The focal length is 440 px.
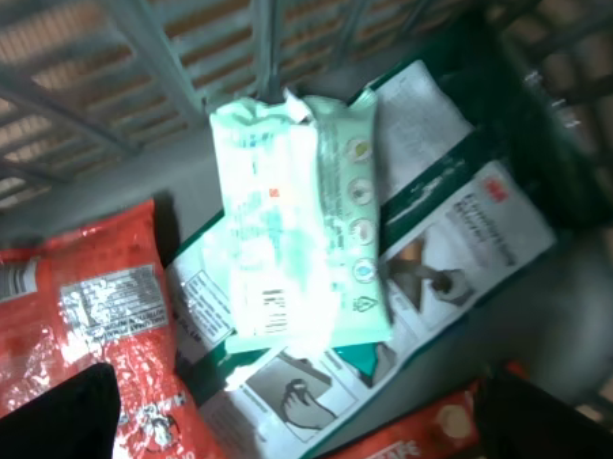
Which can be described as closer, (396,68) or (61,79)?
(61,79)

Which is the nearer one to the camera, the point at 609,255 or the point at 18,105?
the point at 18,105

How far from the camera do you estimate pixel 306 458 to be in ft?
0.796

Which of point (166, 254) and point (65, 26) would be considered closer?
point (65, 26)

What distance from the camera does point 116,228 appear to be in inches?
8.17

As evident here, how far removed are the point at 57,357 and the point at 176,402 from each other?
58 millimetres

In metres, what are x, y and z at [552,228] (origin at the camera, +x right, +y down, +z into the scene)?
(0.134, 0.000, 0.244)

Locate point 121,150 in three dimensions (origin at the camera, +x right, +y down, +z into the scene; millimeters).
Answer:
(-84, -36, 198)

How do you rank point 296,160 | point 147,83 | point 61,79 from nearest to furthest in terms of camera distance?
point 61,79
point 147,83
point 296,160

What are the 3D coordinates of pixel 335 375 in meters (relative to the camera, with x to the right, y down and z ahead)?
(0.015, 0.076, 0.231)

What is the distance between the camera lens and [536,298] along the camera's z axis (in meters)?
0.256

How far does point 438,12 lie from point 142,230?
175 millimetres

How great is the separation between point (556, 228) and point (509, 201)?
35mm

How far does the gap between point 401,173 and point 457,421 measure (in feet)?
0.464

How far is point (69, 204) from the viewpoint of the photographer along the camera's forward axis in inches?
8.62

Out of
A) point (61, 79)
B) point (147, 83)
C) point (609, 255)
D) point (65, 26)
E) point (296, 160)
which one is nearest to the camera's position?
point (65, 26)

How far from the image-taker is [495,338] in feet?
0.832

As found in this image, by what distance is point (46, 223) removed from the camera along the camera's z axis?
0.219 meters

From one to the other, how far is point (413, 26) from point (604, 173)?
13.0 centimetres

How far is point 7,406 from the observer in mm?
199

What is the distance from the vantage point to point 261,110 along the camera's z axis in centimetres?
20.7

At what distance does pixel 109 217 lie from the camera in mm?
218

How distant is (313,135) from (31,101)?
0.370ft
